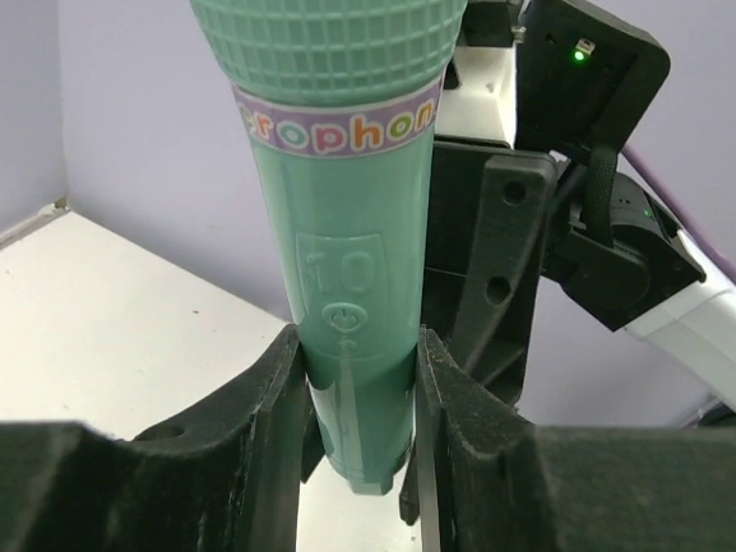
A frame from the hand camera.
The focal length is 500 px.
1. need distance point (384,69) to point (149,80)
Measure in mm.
724mm.
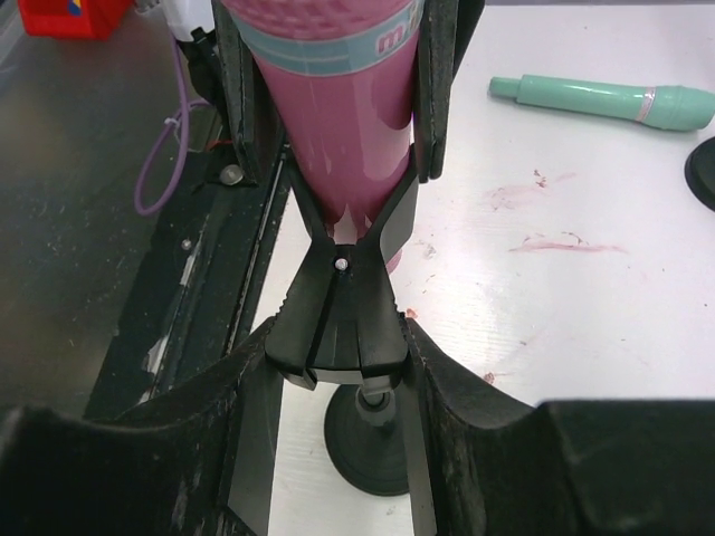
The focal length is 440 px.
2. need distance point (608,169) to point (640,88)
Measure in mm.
96mm.
